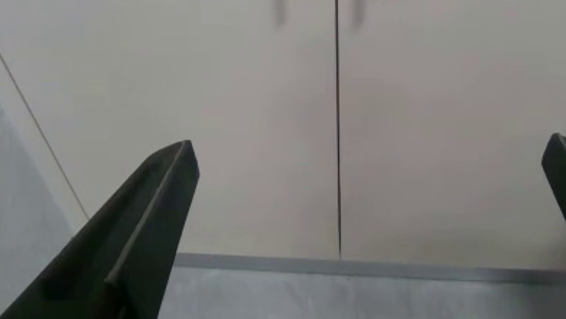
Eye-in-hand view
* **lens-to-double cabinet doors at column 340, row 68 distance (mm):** 502
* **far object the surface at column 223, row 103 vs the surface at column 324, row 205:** surface at column 324, row 205
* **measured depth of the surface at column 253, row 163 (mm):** 613
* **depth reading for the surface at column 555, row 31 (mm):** 432
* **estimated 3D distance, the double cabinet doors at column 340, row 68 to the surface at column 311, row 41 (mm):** 43
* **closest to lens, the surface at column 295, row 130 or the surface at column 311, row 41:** surface at column 311, row 41
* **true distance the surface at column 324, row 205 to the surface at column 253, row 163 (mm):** 114
